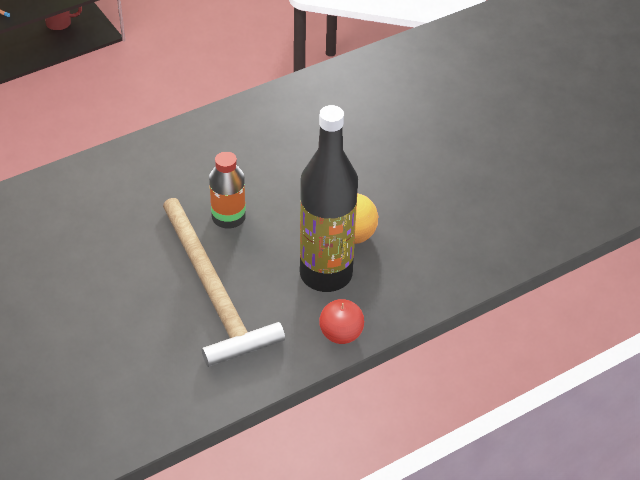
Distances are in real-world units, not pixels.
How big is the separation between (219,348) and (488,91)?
2.287 ft

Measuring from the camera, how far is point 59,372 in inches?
63.42

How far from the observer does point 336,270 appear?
168.3 centimetres

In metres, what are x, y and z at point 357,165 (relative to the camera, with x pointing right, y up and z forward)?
(0.058, 0.116, 1.889)

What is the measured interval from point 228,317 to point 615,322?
132.0 centimetres

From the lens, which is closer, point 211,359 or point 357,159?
point 211,359

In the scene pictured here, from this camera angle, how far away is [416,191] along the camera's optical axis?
72.95 inches

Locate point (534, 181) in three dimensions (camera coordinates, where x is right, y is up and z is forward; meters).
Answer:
(0.331, 0.090, 1.873)

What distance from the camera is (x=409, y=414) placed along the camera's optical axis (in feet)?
8.304

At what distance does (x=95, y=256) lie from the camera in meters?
1.751

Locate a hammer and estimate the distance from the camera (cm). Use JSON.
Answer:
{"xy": [219, 297], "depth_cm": 167.1}

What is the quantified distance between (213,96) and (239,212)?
57.89 inches

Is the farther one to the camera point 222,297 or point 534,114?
point 534,114

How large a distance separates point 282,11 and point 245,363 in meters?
2.001

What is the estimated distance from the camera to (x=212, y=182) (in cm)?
173.9

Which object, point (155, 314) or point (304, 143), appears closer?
point (155, 314)

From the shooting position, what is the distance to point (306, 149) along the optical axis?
191.1 cm

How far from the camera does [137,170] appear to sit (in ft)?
6.143
